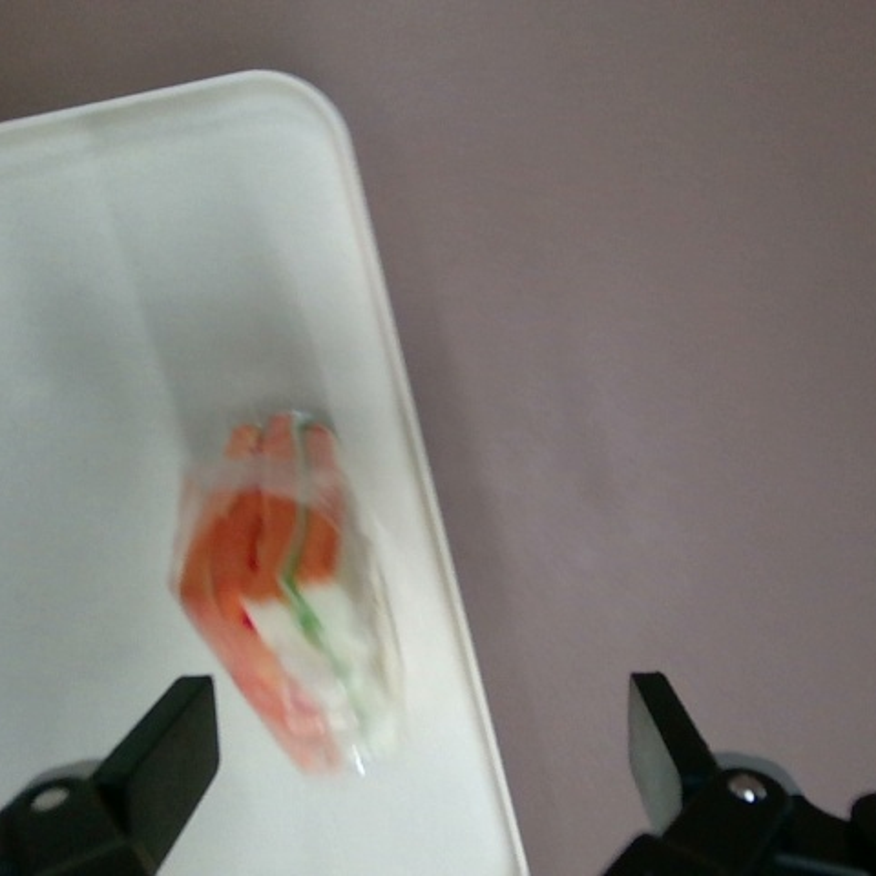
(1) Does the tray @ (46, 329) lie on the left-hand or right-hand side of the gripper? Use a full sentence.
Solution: Horizontally, the tray @ (46, 329) is offset from the gripper to the left.
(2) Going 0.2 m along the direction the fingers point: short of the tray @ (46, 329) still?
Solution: no
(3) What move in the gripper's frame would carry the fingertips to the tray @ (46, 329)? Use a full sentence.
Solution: In the end effector's own frame, reaching the tray @ (46, 329) takes a move of 0.161 m to the left, 0.081 m up and 0.133 m forward.
